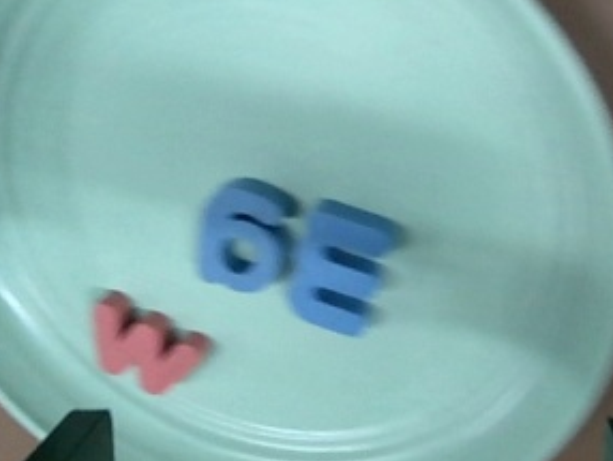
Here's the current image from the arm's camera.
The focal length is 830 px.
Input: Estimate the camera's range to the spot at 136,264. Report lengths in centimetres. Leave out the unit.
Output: 26.0
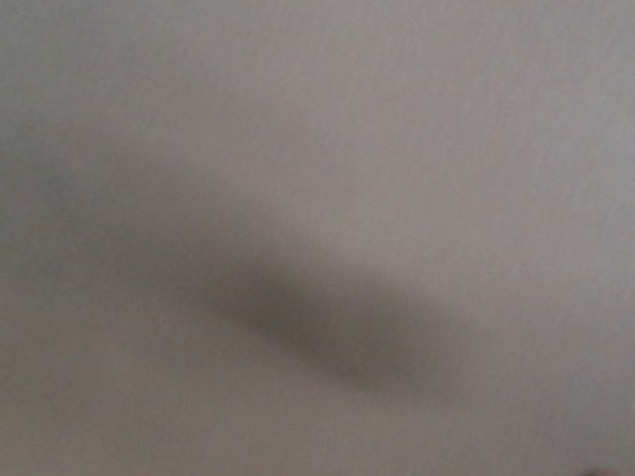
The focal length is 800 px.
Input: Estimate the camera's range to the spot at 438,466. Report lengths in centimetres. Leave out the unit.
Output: 23.3
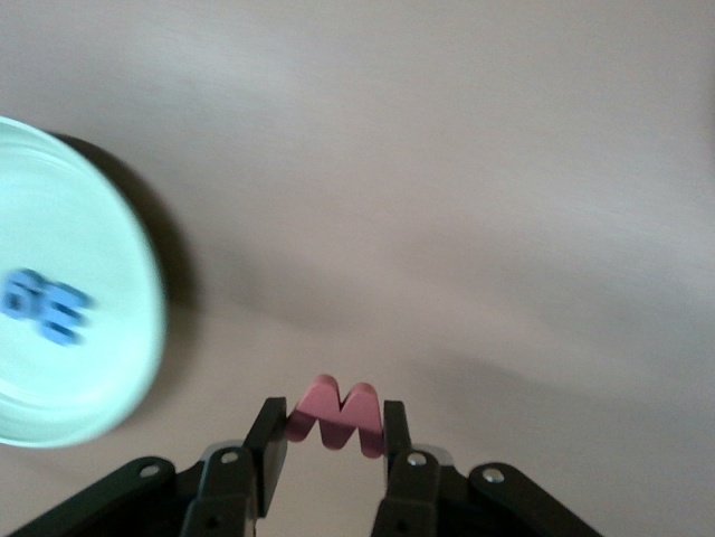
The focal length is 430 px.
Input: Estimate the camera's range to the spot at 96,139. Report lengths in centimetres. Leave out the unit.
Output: 25.2
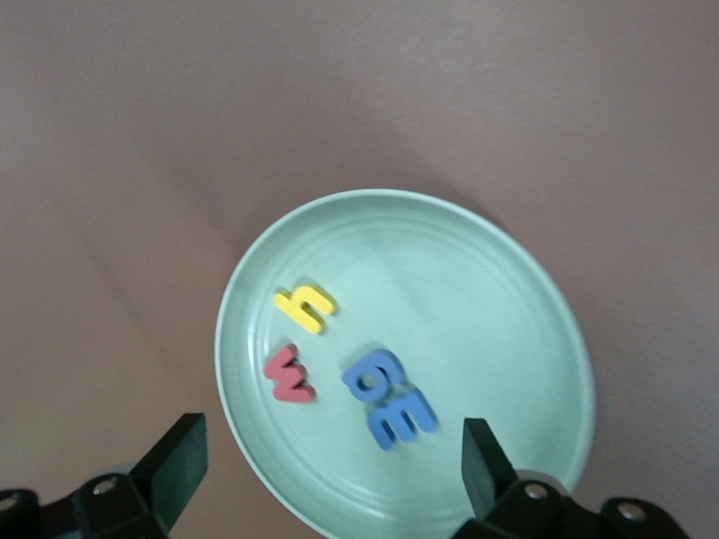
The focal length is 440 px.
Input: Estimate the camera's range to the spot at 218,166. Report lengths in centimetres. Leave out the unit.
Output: 26.7
